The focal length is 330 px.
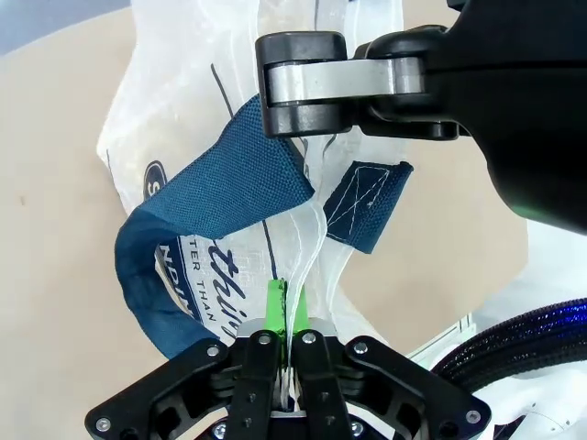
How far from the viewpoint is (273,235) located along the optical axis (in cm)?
14.9

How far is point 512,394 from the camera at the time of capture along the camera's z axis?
0.495 m

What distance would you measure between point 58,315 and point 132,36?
34.9 centimetres

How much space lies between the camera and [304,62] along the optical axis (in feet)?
0.265

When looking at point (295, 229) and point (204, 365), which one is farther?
point (295, 229)

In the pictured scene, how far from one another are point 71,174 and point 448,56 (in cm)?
38.4

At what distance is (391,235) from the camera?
0.465 m

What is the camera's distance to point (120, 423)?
0.225ft

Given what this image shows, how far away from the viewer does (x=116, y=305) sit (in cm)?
34.9

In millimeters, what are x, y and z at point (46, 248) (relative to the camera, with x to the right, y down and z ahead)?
(-289, 28, 313)

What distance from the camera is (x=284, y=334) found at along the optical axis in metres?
0.121

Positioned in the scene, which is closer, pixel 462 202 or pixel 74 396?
pixel 74 396

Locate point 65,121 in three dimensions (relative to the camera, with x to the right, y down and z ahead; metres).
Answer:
(-0.261, -0.119, 0.306)

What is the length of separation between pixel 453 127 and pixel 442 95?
0.030 metres

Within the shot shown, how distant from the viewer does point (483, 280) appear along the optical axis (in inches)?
21.75

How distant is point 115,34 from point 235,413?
16.30 inches

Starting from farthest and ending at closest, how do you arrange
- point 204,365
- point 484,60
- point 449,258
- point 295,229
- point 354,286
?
point 449,258 → point 354,286 → point 295,229 → point 204,365 → point 484,60

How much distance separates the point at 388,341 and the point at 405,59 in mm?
488

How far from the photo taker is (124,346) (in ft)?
1.164

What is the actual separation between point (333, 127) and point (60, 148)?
359 millimetres

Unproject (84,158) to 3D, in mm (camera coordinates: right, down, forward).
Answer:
(-236, -75, 320)

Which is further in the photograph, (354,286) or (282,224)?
(354,286)

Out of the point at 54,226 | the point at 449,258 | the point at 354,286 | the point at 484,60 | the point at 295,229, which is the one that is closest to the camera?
the point at 484,60
